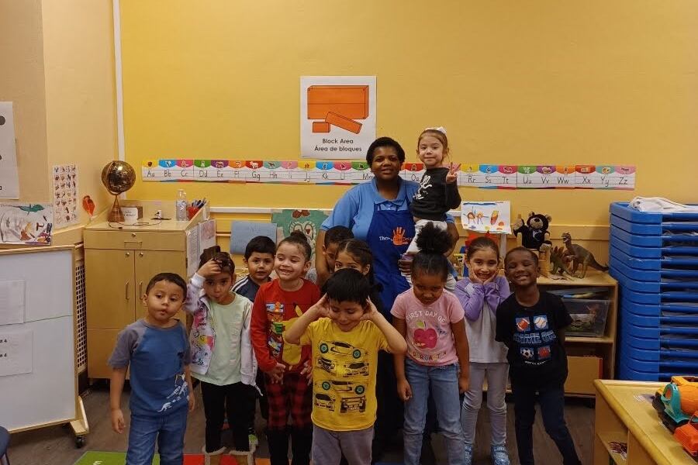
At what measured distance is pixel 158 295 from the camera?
2289mm

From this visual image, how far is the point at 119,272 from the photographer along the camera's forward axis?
361cm

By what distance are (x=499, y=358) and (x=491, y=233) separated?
1.09 metres

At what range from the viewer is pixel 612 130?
12.1ft

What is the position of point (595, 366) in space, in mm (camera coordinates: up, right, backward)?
(-765, 1400, -3492)

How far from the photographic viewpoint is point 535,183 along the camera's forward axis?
3746mm

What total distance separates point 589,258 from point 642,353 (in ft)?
1.96

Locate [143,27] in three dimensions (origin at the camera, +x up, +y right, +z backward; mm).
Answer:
(1311, -1316, -3926)

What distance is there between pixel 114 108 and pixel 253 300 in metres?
1.98

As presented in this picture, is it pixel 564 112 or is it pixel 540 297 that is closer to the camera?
pixel 540 297

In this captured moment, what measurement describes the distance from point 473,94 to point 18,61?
2.57 m

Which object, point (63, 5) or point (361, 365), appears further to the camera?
point (63, 5)

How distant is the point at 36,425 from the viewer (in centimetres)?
303

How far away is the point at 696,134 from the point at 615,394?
2063 millimetres

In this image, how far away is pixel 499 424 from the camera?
110 inches

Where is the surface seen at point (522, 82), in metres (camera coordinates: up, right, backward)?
(0.90, 1.04, -3.70)

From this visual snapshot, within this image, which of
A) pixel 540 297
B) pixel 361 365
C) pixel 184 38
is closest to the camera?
pixel 361 365

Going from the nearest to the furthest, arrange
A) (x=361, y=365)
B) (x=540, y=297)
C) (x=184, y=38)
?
1. (x=361, y=365)
2. (x=540, y=297)
3. (x=184, y=38)

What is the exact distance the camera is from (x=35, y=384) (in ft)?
10.0

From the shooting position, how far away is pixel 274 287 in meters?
2.48

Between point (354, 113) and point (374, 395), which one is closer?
point (374, 395)

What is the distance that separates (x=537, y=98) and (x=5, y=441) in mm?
3195

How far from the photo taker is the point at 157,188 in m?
4.03
